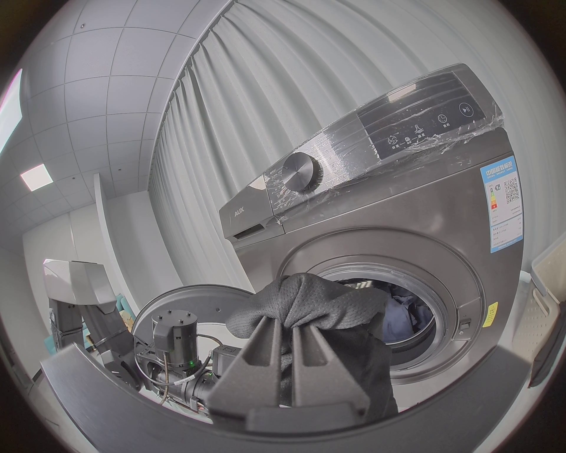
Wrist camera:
What distance is the spot at pixel (394,106) from the camera at? Roughly is fine.
~5 inches

For this image, determine the depth of the spot at pixel (350,251). Roughly is fine.
~9 inches

Estimate the camera's range to the spot at pixel (360,189). Roughly is fine.
~7 inches

